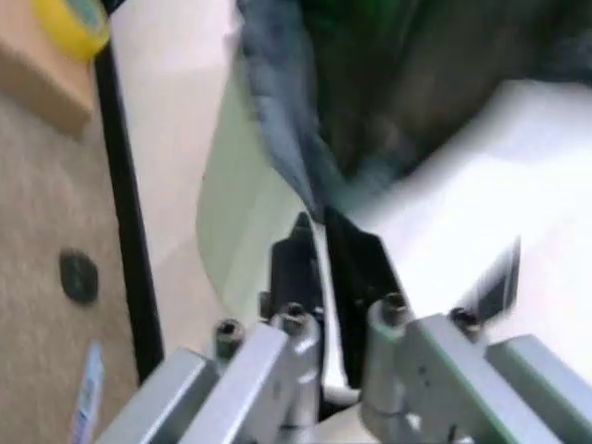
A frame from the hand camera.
Pixel (146,332) further away than pixel (130,114)?
no
closest to cam between pixel (156,303) and pixel (538,273)?
pixel (538,273)
Which lies at a shorter distance from the camera: pixel (146,46) or pixel (177,243)?
pixel (177,243)
what depth is pixel (140,214) at
Give it in millimetres.
about 583 mm
